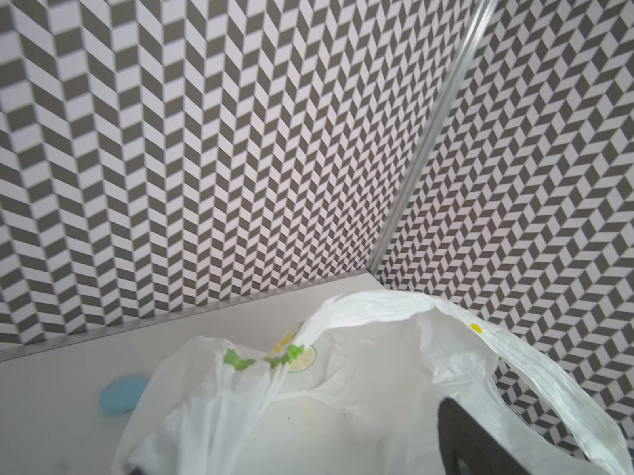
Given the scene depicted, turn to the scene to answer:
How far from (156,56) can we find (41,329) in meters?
0.428

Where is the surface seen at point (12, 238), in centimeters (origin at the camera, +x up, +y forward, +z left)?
(-0.2, 34.3, 39.6)

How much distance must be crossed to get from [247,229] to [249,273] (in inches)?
4.39

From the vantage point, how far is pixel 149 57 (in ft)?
1.097

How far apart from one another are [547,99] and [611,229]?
0.257 meters

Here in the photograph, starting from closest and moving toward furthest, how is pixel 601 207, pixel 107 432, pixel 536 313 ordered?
1. pixel 107 432
2. pixel 601 207
3. pixel 536 313

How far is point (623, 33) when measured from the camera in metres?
0.447

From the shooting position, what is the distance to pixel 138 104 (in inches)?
13.79

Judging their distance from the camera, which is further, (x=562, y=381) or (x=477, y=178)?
(x=477, y=178)

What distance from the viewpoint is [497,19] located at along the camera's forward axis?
0.575m

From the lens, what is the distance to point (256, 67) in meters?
0.407

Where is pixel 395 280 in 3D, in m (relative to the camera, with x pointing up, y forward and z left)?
(-0.134, 0.850, -0.255)

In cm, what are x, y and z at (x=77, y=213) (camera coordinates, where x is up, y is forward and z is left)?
(3.0, 36.9, 33.4)

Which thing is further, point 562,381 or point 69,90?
point 69,90

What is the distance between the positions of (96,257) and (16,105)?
0.202m

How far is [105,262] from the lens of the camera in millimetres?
420

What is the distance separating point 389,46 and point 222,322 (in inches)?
23.70

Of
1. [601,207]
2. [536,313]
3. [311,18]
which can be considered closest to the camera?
[311,18]

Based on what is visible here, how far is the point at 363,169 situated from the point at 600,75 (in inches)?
16.93

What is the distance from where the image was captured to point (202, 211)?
471mm

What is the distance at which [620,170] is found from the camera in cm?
46.3

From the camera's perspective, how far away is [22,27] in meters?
0.273

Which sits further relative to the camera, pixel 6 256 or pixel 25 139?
pixel 6 256
